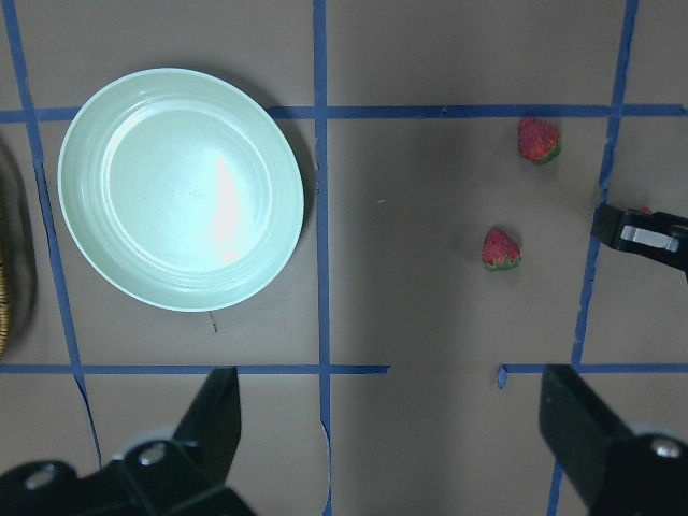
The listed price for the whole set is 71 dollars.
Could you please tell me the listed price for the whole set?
71 dollars
Looking at this photo, is pixel (214, 44) or pixel (541, 418) farther from where the picture was taken?
pixel (214, 44)
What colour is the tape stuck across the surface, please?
Blue
how far away is the mint-green plate seen at (180, 189) from the camera in this shot
A rough figure will do.
Somewhere near 42 centimetres.
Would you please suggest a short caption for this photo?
Strawberries and plate on a taped surface
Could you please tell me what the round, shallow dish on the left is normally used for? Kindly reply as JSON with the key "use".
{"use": "serving or holding food"}
Figure out whether pixel (23, 423) or pixel (149, 47) is nearer the camera.
The nearer one is pixel (149, 47).
The mint-green plate seen at (180, 189) from pixel (541, 418), distance? A rough figure will do.
roughly 36 centimetres
